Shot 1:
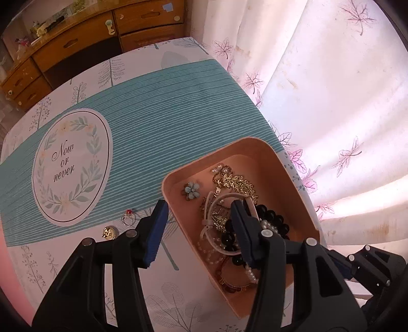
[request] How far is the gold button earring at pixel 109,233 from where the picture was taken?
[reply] 6.3 inches
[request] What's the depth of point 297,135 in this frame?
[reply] 12.5 inches
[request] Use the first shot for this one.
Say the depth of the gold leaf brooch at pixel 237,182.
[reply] 7.5 inches
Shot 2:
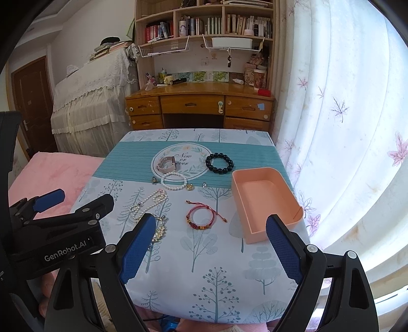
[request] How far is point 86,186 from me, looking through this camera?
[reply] 16.4 inches
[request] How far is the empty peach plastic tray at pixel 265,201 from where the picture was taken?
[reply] 14.5 inches
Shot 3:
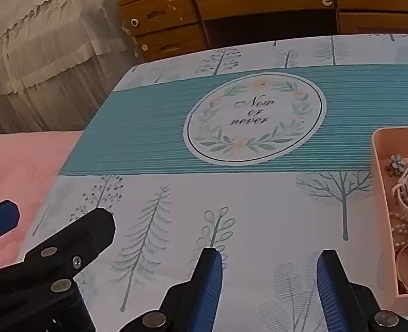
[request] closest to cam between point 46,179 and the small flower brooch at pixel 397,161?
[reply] the small flower brooch at pixel 397,161
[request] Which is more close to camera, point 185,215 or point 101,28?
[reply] point 185,215
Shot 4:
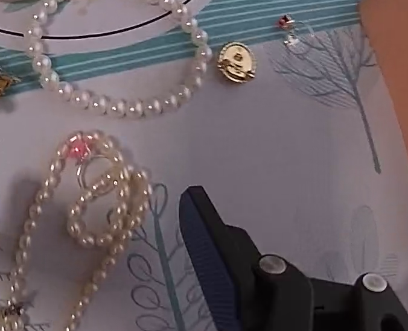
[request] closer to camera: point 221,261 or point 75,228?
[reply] point 221,261
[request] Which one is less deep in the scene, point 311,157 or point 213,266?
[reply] point 213,266
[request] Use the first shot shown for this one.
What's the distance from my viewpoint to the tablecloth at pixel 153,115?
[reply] 8.7 inches
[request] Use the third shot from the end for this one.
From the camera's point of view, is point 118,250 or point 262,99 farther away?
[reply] point 262,99
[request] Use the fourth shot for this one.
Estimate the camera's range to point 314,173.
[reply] 7.2 inches
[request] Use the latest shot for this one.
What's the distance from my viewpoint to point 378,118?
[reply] 8.0 inches
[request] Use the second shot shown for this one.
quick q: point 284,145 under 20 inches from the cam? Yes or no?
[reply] no
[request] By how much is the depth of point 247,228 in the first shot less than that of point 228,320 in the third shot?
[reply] 6.8 inches
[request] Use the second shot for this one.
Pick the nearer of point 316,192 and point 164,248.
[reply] point 164,248
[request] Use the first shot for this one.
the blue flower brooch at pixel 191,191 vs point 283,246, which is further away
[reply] the blue flower brooch at pixel 191,191
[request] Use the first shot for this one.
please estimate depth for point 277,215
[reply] 6.8 inches
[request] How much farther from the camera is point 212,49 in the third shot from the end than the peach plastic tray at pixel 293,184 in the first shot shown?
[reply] 30.8 inches
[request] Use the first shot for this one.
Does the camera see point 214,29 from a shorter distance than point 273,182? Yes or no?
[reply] no
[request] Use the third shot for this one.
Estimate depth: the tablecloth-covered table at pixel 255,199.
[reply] 13.1 inches
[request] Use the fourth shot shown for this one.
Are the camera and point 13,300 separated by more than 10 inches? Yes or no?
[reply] no
